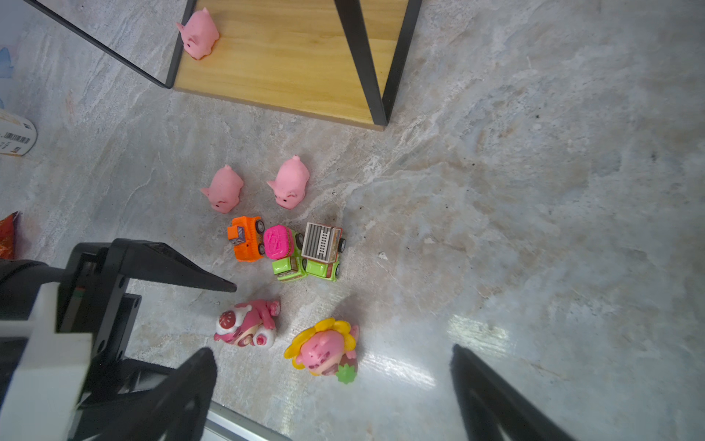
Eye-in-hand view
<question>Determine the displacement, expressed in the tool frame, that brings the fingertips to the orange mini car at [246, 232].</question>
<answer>3.4 in left / 1.4 in down / 6.3 in forward</answer>
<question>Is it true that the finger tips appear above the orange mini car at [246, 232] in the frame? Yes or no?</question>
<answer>no</answer>
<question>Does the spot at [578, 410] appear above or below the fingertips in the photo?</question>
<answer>below</answer>
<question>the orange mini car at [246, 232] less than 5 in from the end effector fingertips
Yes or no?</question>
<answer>no</answer>
